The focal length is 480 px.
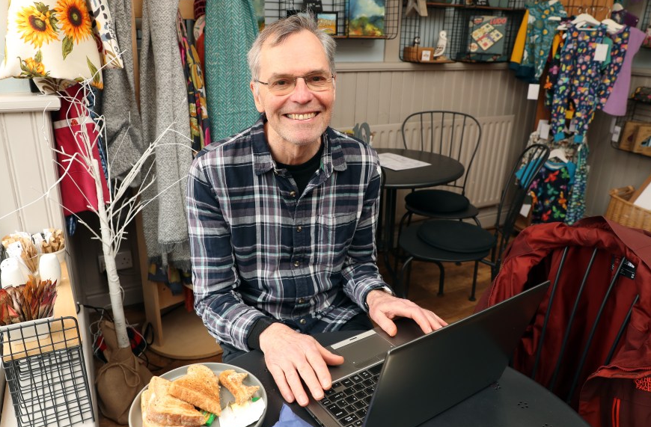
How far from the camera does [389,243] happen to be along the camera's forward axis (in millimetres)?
3016

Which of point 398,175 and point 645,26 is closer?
point 398,175

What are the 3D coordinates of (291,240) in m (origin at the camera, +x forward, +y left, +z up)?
(1.29, 0.09, -0.07)

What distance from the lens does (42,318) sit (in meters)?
1.13

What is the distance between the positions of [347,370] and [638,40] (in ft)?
11.2

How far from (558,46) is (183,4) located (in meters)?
2.56

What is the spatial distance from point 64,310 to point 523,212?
3.27 metres

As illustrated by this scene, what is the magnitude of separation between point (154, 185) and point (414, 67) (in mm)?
2009

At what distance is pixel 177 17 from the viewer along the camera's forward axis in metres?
1.88

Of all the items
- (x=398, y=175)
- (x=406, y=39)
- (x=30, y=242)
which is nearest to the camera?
(x=30, y=242)

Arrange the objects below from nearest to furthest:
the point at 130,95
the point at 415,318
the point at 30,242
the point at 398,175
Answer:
the point at 415,318
the point at 30,242
the point at 130,95
the point at 398,175

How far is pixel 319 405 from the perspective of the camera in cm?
82

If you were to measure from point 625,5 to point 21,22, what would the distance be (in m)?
4.00

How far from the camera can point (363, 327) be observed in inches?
53.3

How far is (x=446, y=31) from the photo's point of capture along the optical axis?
11.0 ft

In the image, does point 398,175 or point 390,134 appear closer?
point 398,175

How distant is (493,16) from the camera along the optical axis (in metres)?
3.42

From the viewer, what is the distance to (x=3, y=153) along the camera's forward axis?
1.50m

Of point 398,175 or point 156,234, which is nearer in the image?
point 156,234

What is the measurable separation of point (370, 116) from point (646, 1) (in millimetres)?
2230

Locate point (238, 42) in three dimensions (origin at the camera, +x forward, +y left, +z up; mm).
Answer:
(2001, 366, 716)

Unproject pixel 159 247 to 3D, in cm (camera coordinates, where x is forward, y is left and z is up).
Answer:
(205, 72, -15)

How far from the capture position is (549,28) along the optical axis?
129 inches
